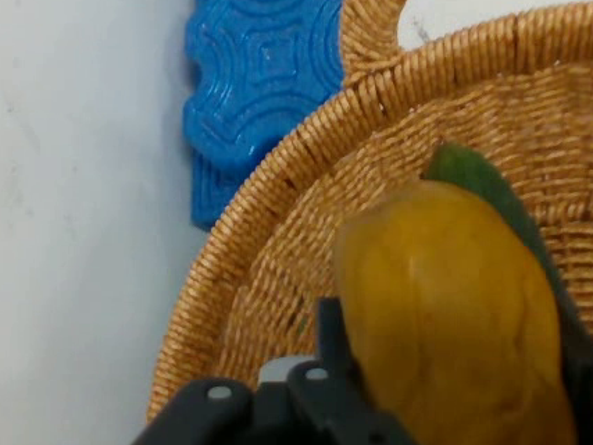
Query: What's the camera's distance to the mango at pixel (x=454, y=331)? I need it in inches. Tell me briefly.
Result: Its depth is about 6.2in.
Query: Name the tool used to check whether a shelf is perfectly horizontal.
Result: A spirit level
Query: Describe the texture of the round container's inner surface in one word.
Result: Woven
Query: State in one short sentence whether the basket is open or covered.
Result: The basket is open at the top.
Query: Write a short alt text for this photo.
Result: A gripper reaches over a basket holding a yellow-orange object and something green, with a blue patterned item nearby.
Query: Can you tell if pixel (x=446, y=422) is closer to the camera than pixel (x=140, y=88)? Answer yes or no.
Result: Yes
